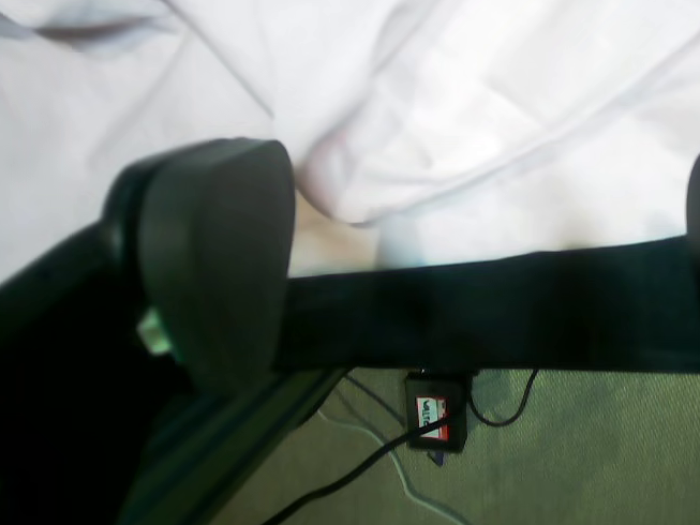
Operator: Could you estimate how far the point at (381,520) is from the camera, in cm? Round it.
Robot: The point at (381,520) sits about 109 cm away.
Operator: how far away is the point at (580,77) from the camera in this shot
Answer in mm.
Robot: Roughly 172 mm.
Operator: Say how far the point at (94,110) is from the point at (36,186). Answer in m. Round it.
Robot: My estimate is 0.04 m.
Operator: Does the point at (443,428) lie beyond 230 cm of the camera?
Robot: no
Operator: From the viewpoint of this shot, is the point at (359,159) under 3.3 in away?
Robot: no
